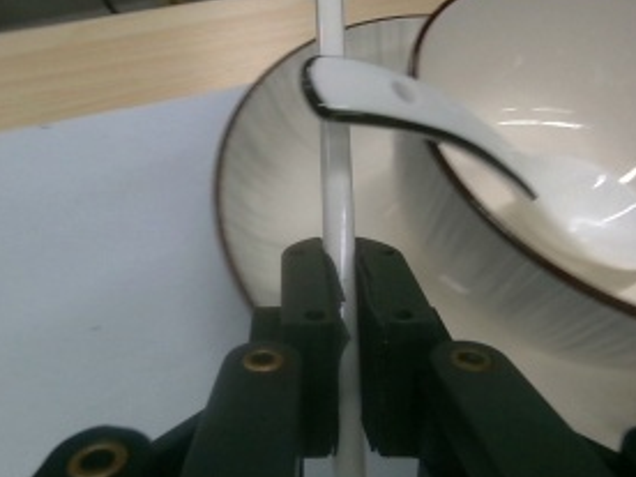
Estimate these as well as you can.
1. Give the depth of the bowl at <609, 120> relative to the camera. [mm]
165
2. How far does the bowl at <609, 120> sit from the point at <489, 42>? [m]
0.049
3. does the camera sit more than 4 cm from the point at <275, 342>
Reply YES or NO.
YES
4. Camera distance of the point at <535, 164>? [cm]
16.5
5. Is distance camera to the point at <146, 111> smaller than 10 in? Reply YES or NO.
YES
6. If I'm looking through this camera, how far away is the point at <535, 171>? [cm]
16.3
